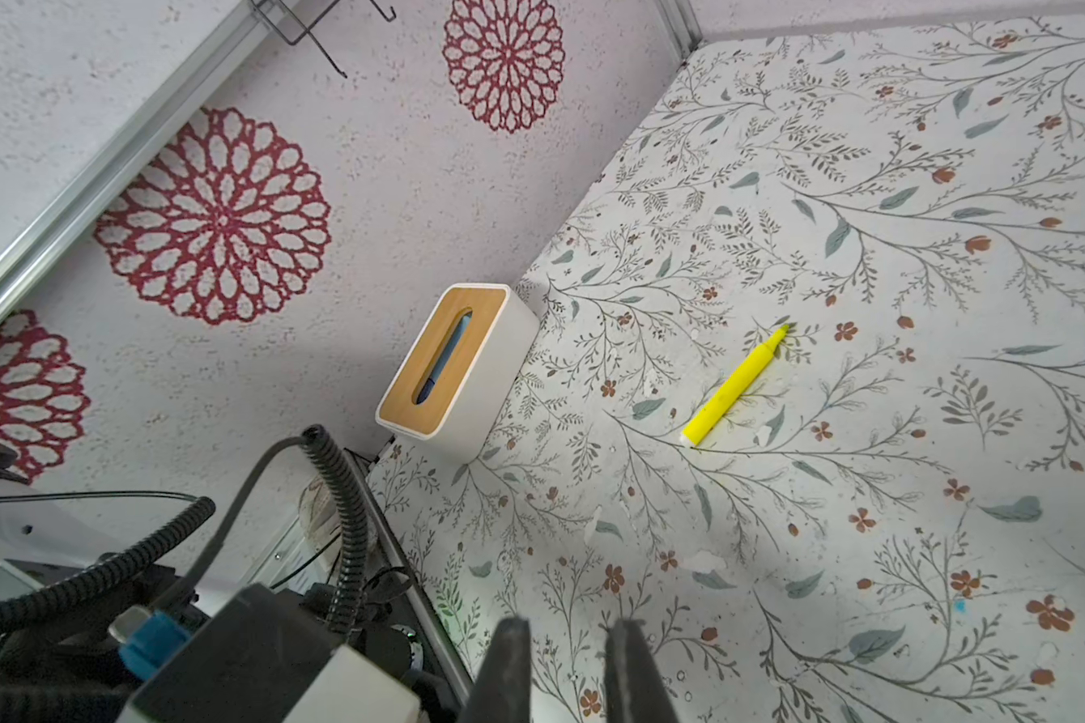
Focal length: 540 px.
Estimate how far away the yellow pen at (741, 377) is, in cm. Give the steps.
Real size: about 11.9 cm
Edges: (688, 439), (788, 325)
Apparent size = sqrt((788 - 688)^2 + (439 - 325)^2) = 152 px
Distance = focal length * real size / apparent size = 540 * 11.9 / 152 = 42.3 cm
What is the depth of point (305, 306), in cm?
63.4
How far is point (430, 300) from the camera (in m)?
0.721
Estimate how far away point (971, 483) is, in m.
0.321
